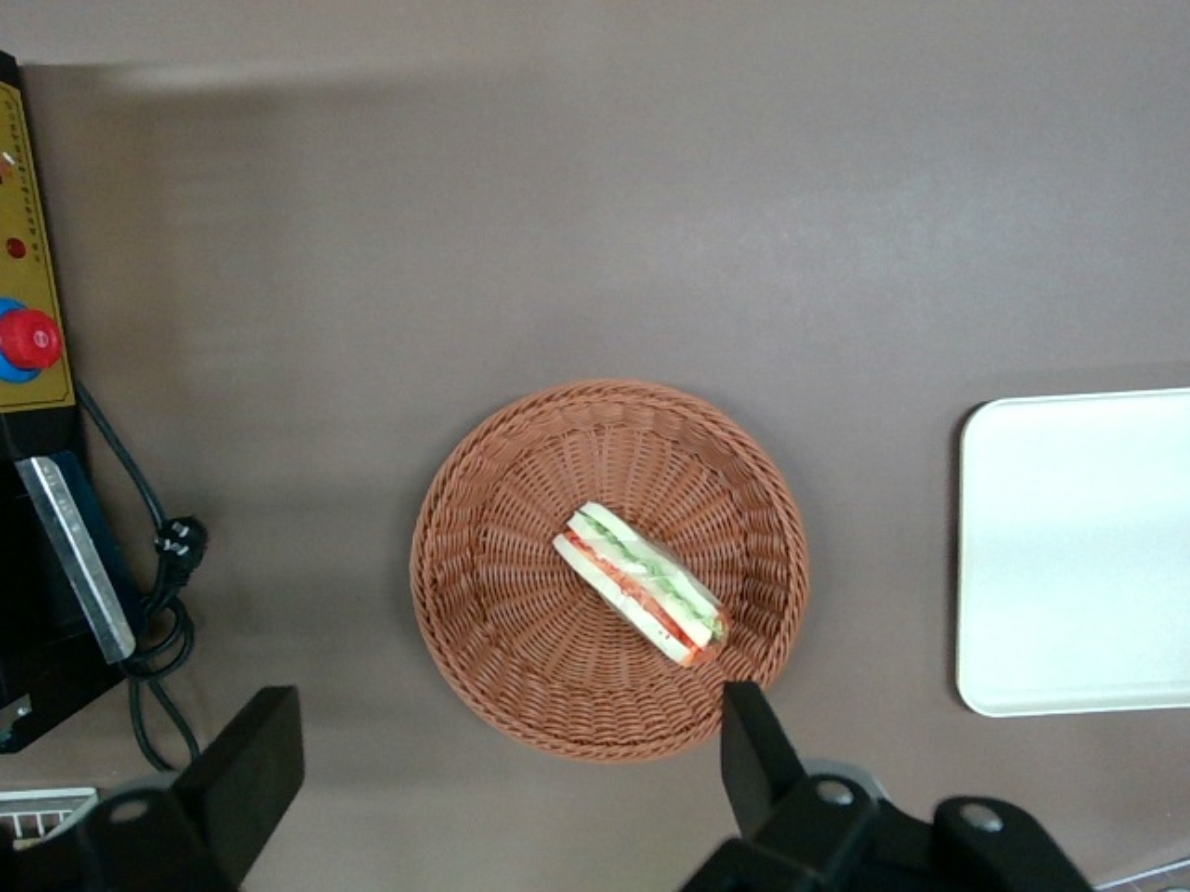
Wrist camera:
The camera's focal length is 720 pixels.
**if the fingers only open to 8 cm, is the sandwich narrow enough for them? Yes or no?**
yes

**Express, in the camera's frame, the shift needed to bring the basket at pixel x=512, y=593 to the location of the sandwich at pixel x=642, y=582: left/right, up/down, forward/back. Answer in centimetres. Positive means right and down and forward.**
[9.9, -2.4, -8.3]

